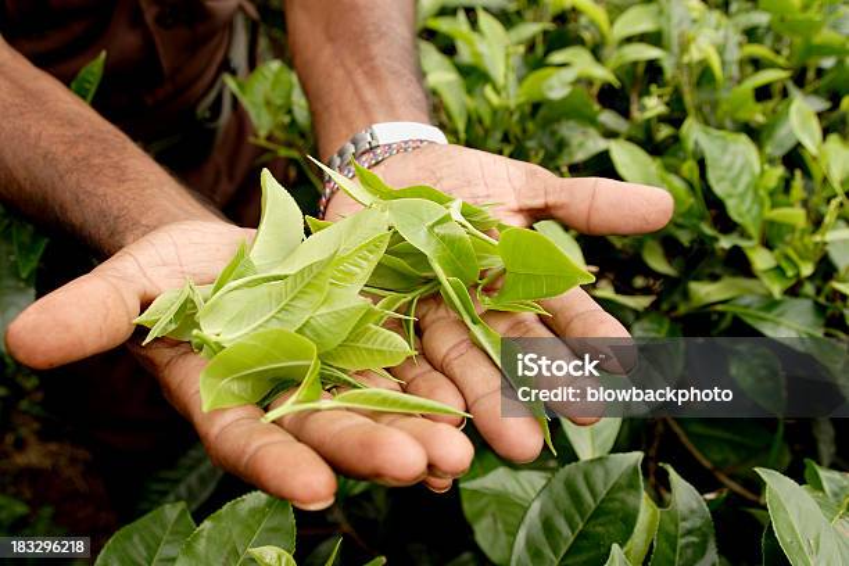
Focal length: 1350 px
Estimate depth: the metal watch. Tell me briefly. 74.4 cm, roughly.
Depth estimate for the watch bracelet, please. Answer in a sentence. Its depth is about 73.7 cm.
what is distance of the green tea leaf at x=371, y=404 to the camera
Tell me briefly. Around 53.9 cm.
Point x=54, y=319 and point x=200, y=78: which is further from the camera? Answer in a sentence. Point x=200, y=78 is farther.
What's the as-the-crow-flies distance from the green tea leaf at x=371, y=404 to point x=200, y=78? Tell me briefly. Close to 40.8 cm.
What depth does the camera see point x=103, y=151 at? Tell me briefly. Somewhere near 70.2 cm.
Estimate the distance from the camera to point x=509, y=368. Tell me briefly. About 59.0 cm from the camera.
